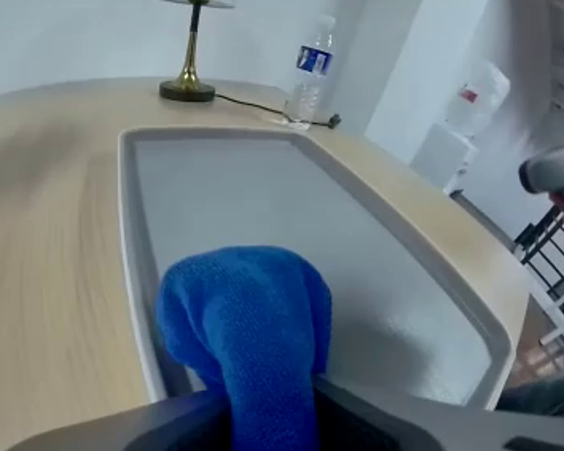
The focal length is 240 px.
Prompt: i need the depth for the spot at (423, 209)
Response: 37.2 cm

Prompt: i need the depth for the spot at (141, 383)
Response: 9.6 cm

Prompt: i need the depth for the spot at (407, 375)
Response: 12.8 cm

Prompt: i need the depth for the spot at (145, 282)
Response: 12.7 cm

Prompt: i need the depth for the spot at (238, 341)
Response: 8.4 cm

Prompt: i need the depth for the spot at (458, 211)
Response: 43.3 cm

